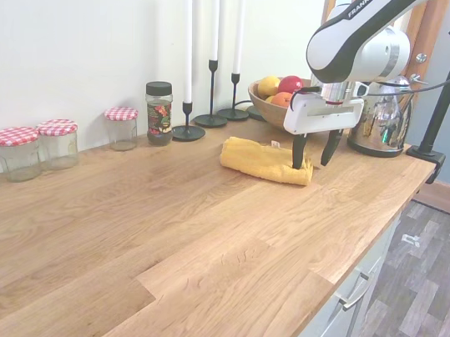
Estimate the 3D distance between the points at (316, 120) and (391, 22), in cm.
26.2
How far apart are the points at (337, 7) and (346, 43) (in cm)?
16.3
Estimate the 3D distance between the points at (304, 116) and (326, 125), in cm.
7.4
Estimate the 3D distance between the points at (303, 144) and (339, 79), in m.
0.20
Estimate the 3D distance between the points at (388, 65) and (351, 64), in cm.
7.7
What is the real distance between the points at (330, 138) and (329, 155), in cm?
4.0
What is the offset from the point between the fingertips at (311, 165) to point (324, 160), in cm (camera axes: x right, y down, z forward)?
3.5, -1.1, 1.6
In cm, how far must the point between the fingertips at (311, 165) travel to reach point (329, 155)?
4.8
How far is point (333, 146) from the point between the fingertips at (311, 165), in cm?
6.6
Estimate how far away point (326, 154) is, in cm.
77.8
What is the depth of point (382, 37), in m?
0.53
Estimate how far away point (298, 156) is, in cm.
72.9
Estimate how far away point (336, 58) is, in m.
0.51
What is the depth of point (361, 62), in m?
0.52
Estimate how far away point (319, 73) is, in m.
0.54
